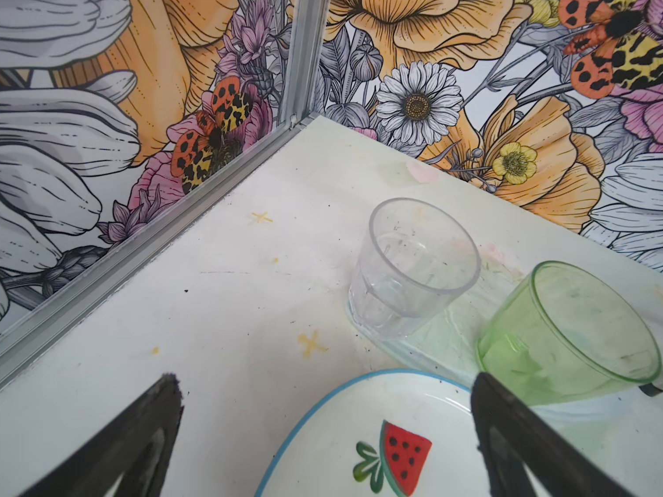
The gap between the jaw tips and the white plate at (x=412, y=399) is about 138mm.
The gap between the jaw tips and the green tumbler is about 170mm.
